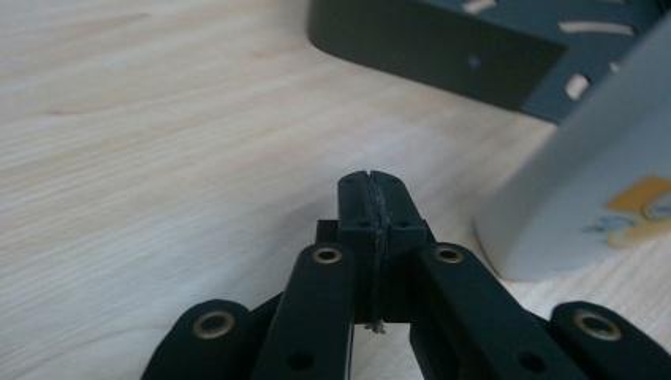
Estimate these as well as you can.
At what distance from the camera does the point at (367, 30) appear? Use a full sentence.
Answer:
The range from the camera to the point at (367, 30) is 16.0 cm.
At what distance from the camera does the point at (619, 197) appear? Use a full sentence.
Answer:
The range from the camera to the point at (619, 197) is 8.1 cm.
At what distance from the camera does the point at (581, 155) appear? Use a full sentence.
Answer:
The range from the camera to the point at (581, 155) is 8.3 cm.
